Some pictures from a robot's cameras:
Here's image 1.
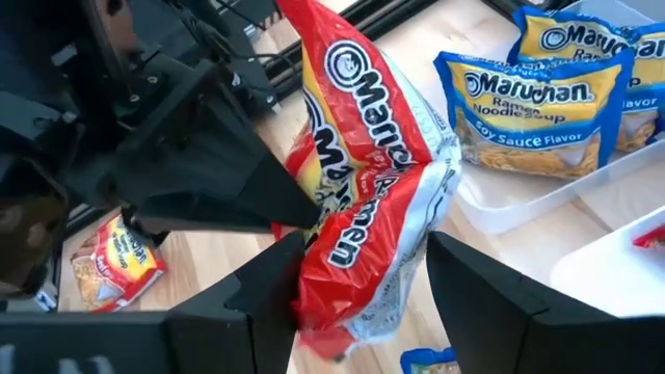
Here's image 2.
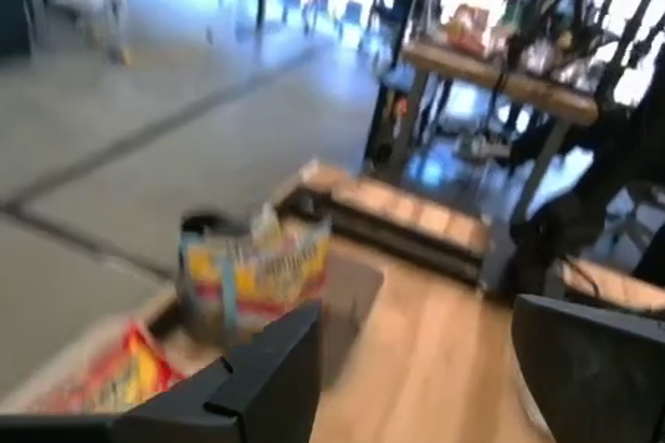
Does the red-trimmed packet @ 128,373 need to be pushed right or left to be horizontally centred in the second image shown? right
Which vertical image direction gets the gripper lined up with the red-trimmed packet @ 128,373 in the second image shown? down
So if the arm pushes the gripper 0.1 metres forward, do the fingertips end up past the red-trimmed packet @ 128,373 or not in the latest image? no
